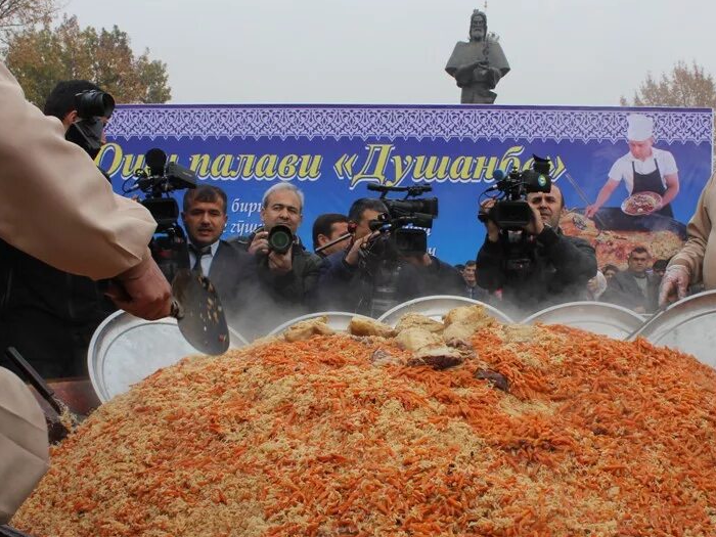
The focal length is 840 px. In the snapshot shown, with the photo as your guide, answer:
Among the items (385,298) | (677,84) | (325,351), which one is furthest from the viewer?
(677,84)

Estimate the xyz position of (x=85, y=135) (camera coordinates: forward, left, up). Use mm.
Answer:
(3508, 1101, 537)

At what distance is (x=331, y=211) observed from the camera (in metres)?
7.71

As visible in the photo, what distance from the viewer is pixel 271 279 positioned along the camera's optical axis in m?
4.51

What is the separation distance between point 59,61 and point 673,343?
21332mm

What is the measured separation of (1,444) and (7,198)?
1.14 feet

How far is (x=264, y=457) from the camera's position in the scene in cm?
169

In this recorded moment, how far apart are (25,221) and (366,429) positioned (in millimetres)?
783

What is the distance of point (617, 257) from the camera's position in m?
7.24

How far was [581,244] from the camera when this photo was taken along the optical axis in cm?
566

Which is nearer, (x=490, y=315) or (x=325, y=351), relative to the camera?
(x=325, y=351)

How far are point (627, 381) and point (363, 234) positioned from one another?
357cm

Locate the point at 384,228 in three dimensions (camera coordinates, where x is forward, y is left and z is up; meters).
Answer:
(4.74, -0.15, 0.22)

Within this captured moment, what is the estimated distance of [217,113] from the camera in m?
7.95

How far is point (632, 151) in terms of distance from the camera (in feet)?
24.2

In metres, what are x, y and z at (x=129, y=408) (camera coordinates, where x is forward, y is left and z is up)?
(2.12, 0.57, -0.35)

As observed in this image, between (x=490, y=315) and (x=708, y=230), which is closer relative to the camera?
(x=490, y=315)

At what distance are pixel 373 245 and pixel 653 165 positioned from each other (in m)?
3.66

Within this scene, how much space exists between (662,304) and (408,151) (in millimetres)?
4809

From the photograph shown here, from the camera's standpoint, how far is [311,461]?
164 cm

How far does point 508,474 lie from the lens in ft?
5.25

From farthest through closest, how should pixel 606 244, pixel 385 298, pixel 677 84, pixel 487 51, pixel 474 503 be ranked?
pixel 677 84 > pixel 487 51 > pixel 606 244 > pixel 385 298 > pixel 474 503

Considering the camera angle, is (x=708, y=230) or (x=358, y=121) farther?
(x=358, y=121)
